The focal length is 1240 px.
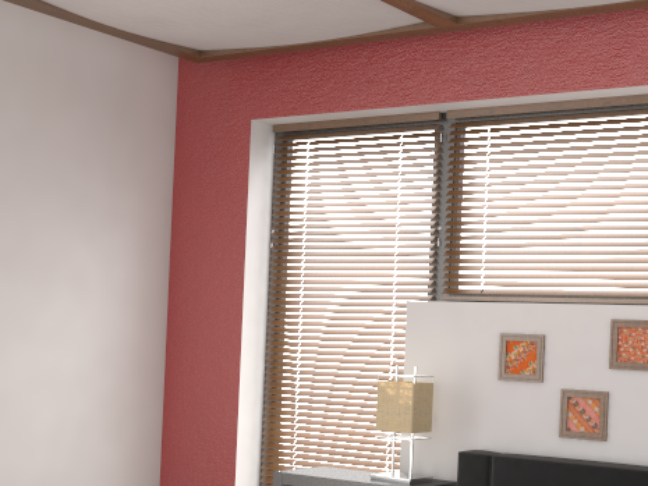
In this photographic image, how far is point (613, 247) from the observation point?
5409 millimetres

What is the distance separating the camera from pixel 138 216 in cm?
629

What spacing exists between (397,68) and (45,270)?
74.5 inches

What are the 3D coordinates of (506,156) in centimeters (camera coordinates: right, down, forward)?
(83, -39, 573)

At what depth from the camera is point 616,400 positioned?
4.98 m

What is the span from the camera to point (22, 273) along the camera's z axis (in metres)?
5.64

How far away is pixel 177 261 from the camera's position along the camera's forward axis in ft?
21.2

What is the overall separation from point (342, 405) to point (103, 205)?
1534mm

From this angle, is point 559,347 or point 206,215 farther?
point 206,215

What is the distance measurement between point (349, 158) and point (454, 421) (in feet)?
5.02

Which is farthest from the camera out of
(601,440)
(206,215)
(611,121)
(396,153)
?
(206,215)

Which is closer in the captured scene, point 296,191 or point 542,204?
point 542,204

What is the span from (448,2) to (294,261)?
5.78 ft

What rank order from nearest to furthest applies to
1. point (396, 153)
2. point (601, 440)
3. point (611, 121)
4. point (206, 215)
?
1. point (601, 440)
2. point (611, 121)
3. point (396, 153)
4. point (206, 215)

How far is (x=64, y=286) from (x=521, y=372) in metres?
2.19

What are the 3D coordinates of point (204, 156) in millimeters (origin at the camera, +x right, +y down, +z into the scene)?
(-621, -444, 6420)

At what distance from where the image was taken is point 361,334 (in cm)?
599

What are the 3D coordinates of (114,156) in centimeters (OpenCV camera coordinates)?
(-104, -43, 616)

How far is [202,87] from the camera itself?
6.47 meters

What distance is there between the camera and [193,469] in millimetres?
6283

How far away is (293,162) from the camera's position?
21.0 ft

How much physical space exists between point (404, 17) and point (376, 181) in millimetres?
980

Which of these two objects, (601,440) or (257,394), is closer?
(601,440)
